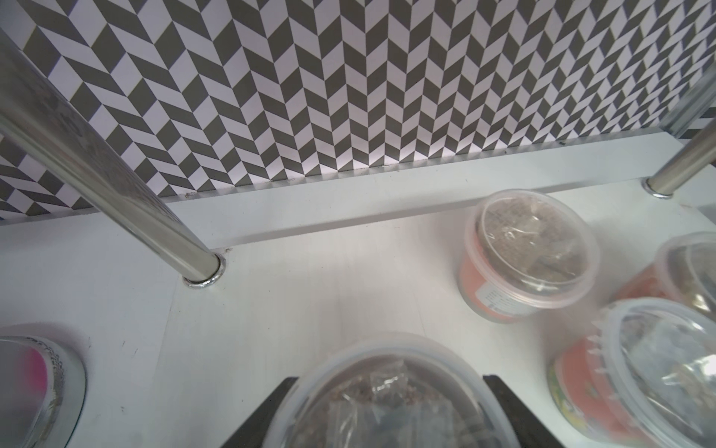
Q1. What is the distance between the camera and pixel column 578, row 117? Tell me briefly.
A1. The z-distance from the camera to pixel column 578, row 117 is 40.6 cm.

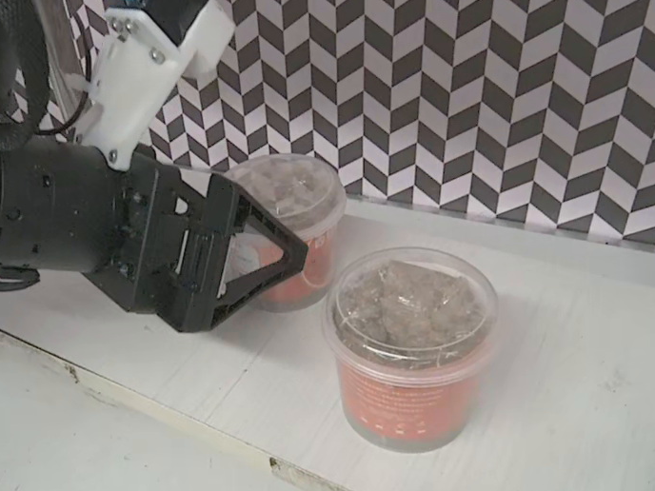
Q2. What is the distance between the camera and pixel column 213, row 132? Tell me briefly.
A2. The z-distance from the camera to pixel column 213, row 132 is 63.2 cm.

